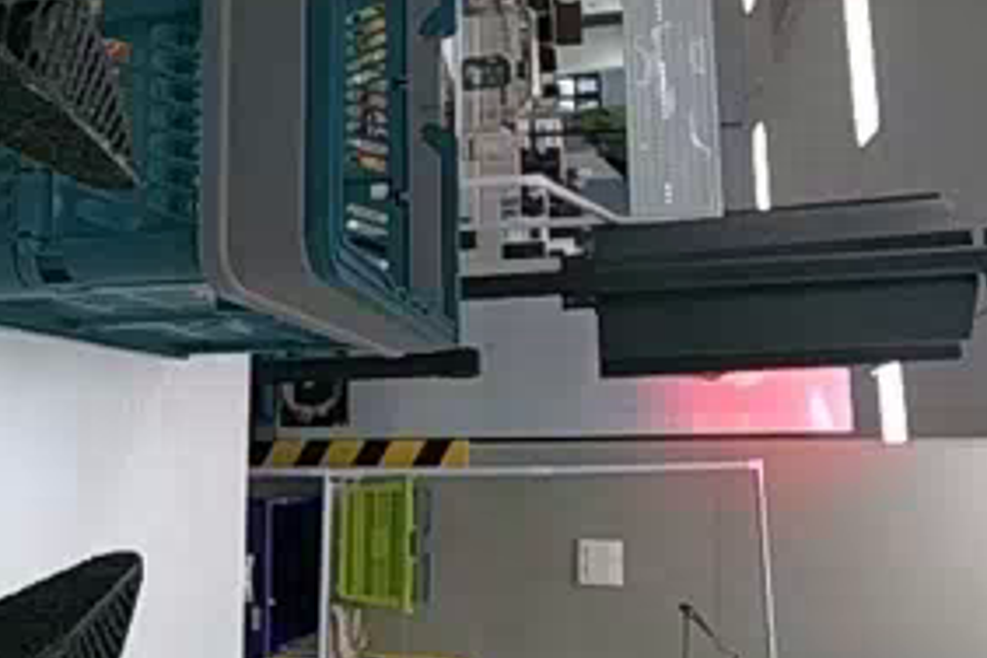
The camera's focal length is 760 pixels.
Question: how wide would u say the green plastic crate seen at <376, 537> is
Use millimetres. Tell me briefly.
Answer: The true width of the green plastic crate seen at <376, 537> is 218 mm.

